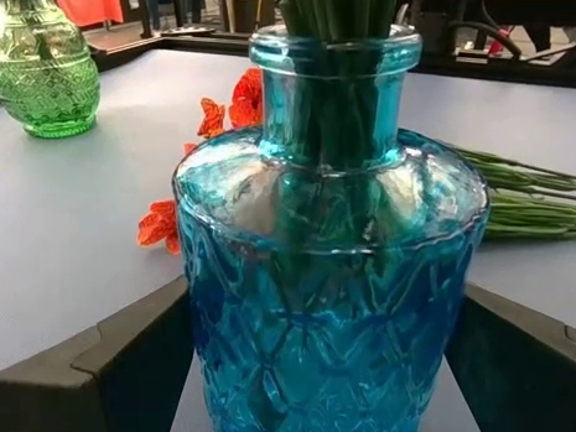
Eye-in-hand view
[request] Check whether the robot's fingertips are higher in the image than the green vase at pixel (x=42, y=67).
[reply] No.
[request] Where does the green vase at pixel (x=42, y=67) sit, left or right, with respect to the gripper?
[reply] Left, that's it.
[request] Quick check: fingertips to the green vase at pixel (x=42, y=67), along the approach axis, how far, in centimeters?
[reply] 19.8 centimeters ahead.
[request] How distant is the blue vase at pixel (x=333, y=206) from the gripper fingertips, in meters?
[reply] About 0.046 meters straight-line.
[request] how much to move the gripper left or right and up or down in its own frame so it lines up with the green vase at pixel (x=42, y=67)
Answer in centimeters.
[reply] Go 17.6 centimeters left and 6.2 centimeters up.
